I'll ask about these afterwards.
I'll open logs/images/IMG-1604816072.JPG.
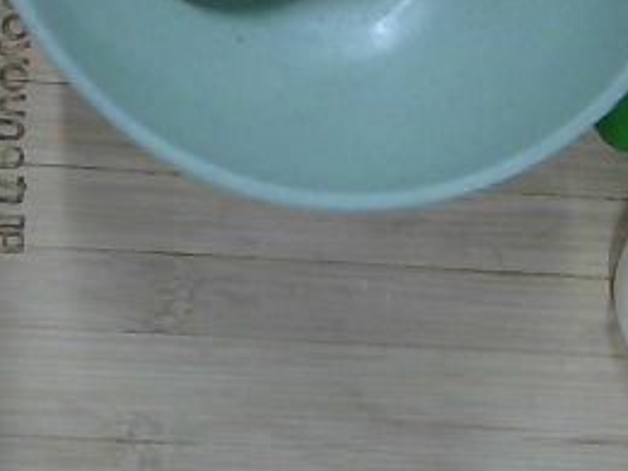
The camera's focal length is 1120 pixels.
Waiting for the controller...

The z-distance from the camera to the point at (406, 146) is 0.220 meters.
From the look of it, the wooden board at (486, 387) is 0.319 meters from the camera.
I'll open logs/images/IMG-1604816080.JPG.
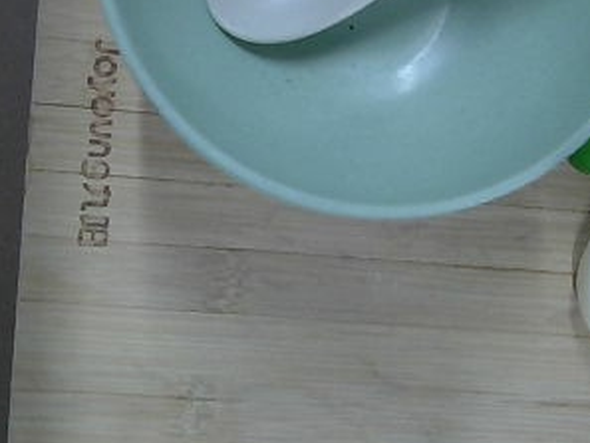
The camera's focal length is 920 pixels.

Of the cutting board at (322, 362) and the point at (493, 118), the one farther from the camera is the cutting board at (322, 362).
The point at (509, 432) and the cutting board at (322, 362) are 0.071 meters apart.
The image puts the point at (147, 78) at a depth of 0.202 meters.
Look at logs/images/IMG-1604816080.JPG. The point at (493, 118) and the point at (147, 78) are 0.093 meters apart.
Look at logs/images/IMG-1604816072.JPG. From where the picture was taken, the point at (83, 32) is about 0.207 meters away.
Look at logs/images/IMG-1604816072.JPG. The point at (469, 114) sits 0.224 meters from the camera.
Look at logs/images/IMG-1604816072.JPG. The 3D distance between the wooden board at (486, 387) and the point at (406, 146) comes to 0.119 meters.
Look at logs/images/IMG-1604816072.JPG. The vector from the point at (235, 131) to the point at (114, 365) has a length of 0.114 meters.
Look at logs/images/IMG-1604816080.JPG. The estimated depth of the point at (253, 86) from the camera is 0.247 meters.
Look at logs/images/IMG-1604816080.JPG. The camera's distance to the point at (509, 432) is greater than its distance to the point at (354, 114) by 0.076 meters.
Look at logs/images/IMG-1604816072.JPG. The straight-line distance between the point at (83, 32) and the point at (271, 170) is 0.045 meters.
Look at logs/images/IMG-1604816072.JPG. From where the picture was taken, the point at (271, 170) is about 0.202 meters away.
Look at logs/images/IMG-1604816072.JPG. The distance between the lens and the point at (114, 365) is 0.309 meters.
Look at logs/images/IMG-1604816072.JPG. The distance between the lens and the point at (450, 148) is 0.213 meters.
